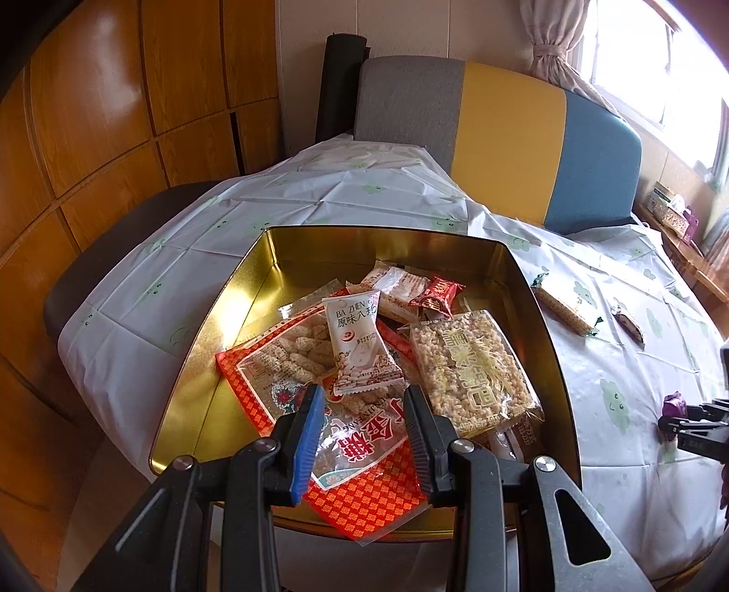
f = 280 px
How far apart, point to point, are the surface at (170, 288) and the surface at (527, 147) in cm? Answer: 104.6 cm
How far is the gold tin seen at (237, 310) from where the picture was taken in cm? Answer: 25.4 cm
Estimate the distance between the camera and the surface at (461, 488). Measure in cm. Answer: 6.3 cm
